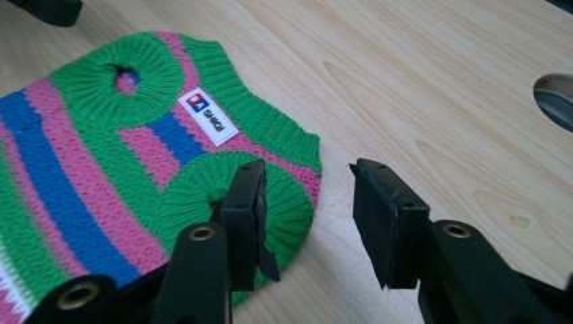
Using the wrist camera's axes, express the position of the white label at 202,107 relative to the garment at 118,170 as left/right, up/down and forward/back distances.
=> right 3.6 centimetres, up 3.4 centimetres, forward 1.8 centimetres
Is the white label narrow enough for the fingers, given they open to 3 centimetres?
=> yes
